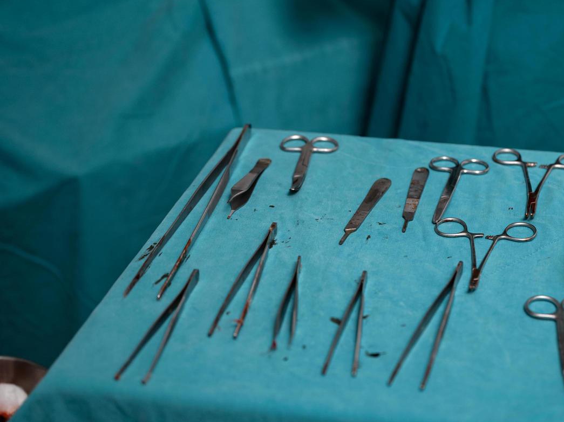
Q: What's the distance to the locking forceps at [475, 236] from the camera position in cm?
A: approx. 111.4 centimetres
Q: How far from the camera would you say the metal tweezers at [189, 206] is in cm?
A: approx. 116.5 centimetres
